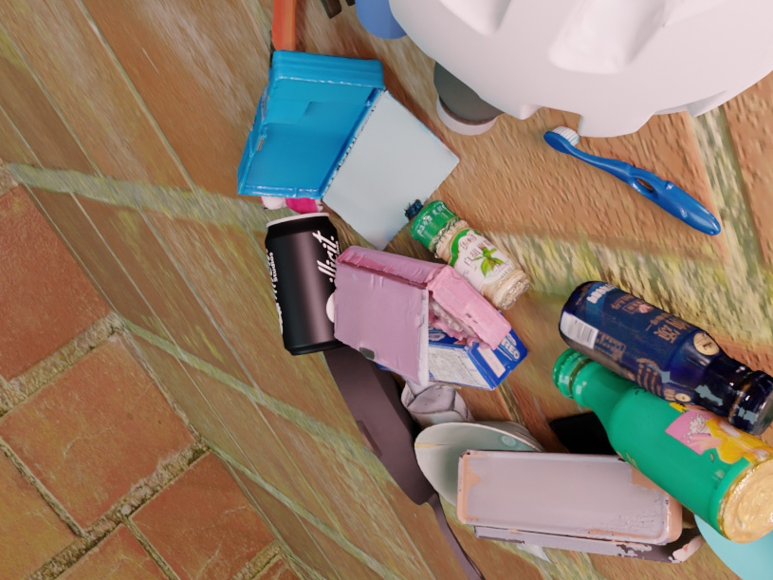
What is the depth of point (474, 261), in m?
0.72
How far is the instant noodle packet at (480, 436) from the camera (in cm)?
105.0
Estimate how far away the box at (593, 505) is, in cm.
80.2
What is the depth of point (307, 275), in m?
0.91
